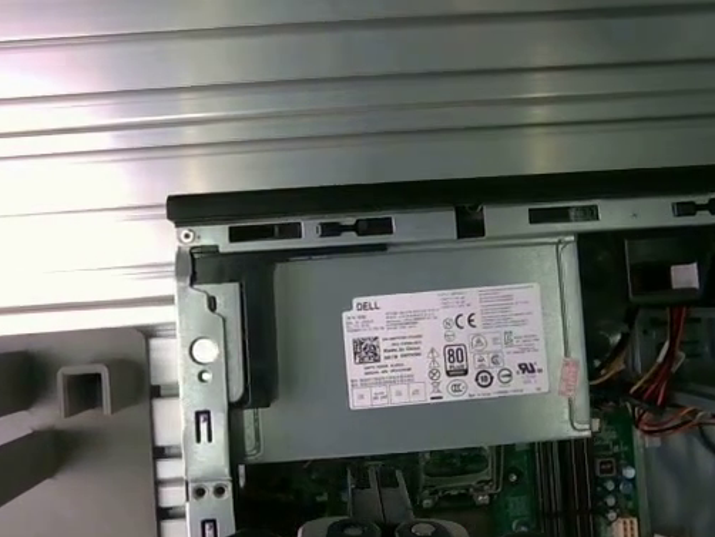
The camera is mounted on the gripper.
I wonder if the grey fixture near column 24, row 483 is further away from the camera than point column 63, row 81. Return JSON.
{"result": false}
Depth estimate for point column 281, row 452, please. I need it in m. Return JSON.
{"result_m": 0.211}
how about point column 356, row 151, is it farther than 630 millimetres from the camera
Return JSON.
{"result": false}
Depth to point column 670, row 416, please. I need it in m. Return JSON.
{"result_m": 0.349}
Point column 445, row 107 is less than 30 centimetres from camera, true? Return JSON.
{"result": false}
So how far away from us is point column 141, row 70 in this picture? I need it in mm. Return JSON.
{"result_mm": 376}
